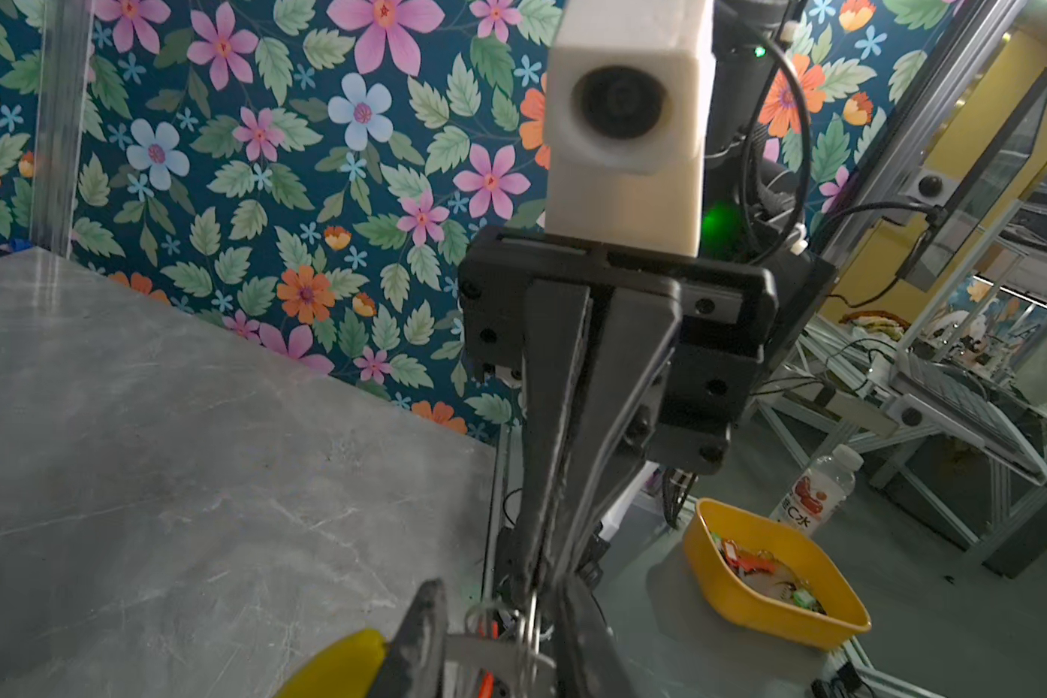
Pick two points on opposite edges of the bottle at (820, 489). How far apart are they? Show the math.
Physical size ≈ 15.3 cm
Edge pixels: (793, 526), (852, 449)
Size in the image = sqrt((852 - 793)^2 + (526 - 449)^2) = 97 px
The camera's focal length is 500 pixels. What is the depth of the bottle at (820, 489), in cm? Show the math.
Depth = focal length * physical size / size in the image = 500 * 15.3 / 97 = 78.9 cm
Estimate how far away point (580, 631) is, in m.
0.076
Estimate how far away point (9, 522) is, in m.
0.409
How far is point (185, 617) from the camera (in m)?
0.409
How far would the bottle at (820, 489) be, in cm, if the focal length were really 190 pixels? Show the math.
Depth = focal length * physical size / size in the image = 190 * 15.3 / 97 = 30.0 cm
